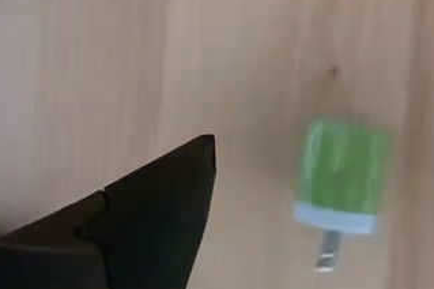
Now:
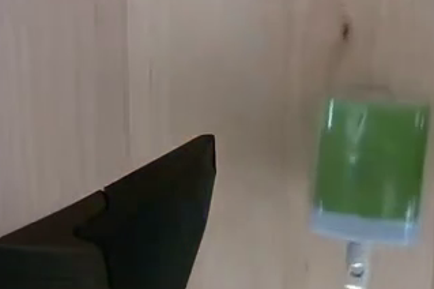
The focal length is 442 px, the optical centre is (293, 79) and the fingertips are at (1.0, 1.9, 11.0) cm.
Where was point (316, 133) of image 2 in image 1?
[307, 147]
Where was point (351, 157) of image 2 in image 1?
[333, 165]
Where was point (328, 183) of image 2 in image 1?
[315, 184]
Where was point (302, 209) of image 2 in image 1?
[289, 205]
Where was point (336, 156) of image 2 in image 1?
[322, 163]
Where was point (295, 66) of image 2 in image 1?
[291, 96]
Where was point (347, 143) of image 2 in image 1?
[331, 154]
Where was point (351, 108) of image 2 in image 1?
[335, 129]
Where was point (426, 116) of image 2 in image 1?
[388, 139]
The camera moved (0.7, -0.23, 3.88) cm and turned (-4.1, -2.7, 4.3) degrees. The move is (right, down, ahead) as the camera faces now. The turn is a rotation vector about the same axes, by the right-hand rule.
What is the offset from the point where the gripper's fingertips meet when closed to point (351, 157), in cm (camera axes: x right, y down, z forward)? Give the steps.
Same point in image 1: (333, 165)
Lens distortion: small
Without the rotation = (333, 165) rotated by (4.1, 2.7, -4.3) degrees = (359, 129)
Parallax in y = 129 - 157 = -28 px
Pixels from centre = 129 - 79 = 50 px
Depth = (focal length * move down - pixels from centre * move ahead) / parallax = (442 * (-0.23) - 50 * 3.88) / (-28) = (-101.66 - 194) / (-28) = -295.66 / (-28) = 10.6 cm
Right of the camera = (x - centre x) * depth / focal length = (351 - 293) * 10.6 / 442 = 1.4 cm
Down from the camera = (y - centre y) * depth / focal length = (157 - 79) * 10.6 / 442 = 1.9 cm
From the fingertips = (right, down, depth) - fingertips = (1.4, 1.9, 10.6) - (1.0, 1.9, 11.0) = (0.4, 0.0, -0.4) cm
Between the fingers? yes
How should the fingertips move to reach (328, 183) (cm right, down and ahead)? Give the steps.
Same point in image 1: (315, 184)
Lens distortion: small
Without the rotation = (315, 184) rotated by (4.1, 2.7, -4.3) degrees = (342, 149)
Parallax in y = 149 - 183 = -34 px
Pixels from centre = 149 - 79 = 70 px
Depth = (focal length * move down - pixels from centre * move ahead) / parallax = (442 * (-0.23) - 70 * 3.88) / (-34) = (-101.66 - 271.6) / (-34) = -373.26 / (-34) = 11.0 cm
Right of the camera = (x - centre x) * depth / focal length = (328 - 293) * 11.0 / 442 = 0.9 cm
Down from the camera = (y - centre y) * depth / focal length = (183 - 79) * 11.0 / 442 = 2.6 cm
From the fingertips = (right, down, depth) - fingertips = (0.9, 2.6, 11.0) - (1.0, 1.9, 11.0) = (-0.1, 0.7, 0.0) cm
Between the fingers? yes
